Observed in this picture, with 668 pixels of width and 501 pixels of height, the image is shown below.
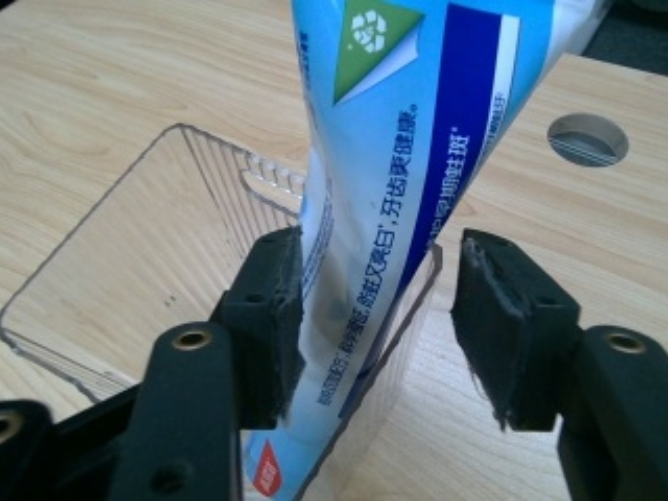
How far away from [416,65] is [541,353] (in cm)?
5.0

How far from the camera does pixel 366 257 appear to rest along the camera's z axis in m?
0.078

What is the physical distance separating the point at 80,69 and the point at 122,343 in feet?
1.013

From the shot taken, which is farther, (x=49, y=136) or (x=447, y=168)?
(x=49, y=136)

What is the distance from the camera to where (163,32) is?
40.6 centimetres

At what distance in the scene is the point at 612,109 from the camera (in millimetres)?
303

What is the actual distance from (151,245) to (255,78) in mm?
226

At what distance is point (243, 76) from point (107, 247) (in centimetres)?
24.3

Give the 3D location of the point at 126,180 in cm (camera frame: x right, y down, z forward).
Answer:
(-7.1, -2.4, 15.6)

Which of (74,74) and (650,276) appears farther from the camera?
(74,74)

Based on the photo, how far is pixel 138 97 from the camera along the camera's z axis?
1.179 feet

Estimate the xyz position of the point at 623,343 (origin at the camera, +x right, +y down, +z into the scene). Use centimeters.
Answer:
(4.4, 1.4, 6.8)

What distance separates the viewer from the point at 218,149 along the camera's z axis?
16.0 cm

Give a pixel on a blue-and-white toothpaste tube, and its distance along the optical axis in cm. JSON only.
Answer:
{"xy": [403, 157], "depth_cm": 6.9}

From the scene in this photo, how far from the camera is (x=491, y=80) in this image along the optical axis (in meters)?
0.065

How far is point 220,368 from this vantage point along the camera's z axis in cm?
6.3

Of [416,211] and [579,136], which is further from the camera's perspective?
[579,136]

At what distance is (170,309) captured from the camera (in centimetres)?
20.3
